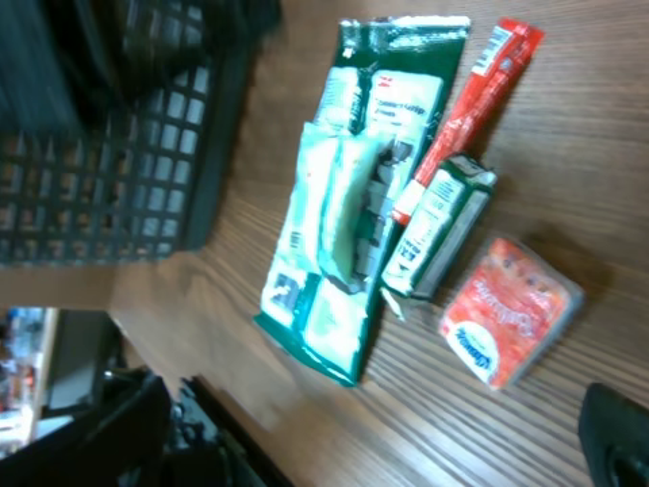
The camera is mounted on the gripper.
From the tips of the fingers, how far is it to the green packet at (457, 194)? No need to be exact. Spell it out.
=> Twenty centimetres
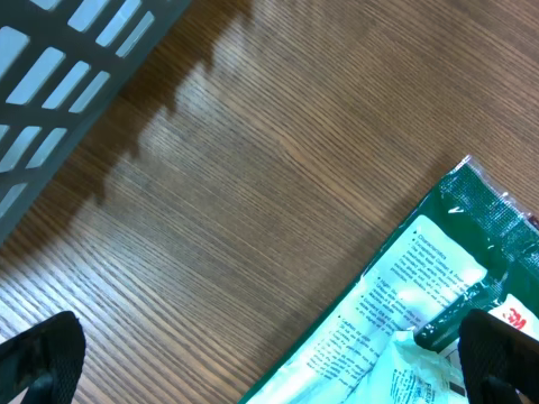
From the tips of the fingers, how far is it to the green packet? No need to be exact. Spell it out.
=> Seventeen centimetres
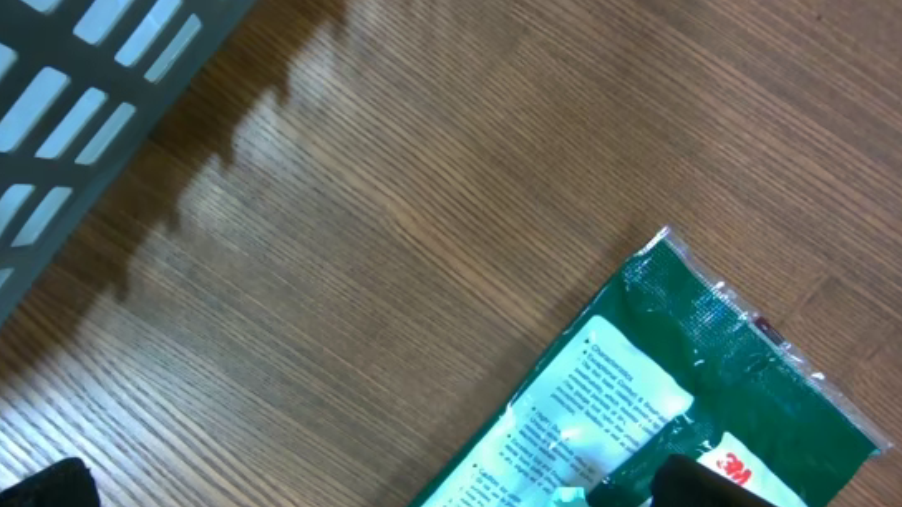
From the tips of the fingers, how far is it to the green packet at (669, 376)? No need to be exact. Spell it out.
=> Seventeen centimetres
